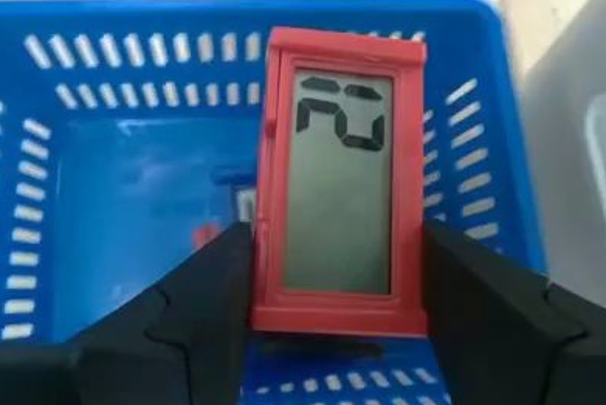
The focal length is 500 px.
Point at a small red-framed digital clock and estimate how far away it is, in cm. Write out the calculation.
Pixel: (340, 213)
Endpoints: (338, 332), (349, 34)
Size in the image = sqrt((349 - 338)**2 + (332 - 34)**2) = 298 px
Physical size ~ 6.2 cm
Distance = focal length * physical size / size in the image = 500 * 6.2 / 298 = 10.4 cm
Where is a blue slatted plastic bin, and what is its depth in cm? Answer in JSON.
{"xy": [89, 109], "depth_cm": 17.6}
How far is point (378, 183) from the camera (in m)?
0.107
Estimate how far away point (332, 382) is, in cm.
14.4
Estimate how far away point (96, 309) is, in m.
0.163
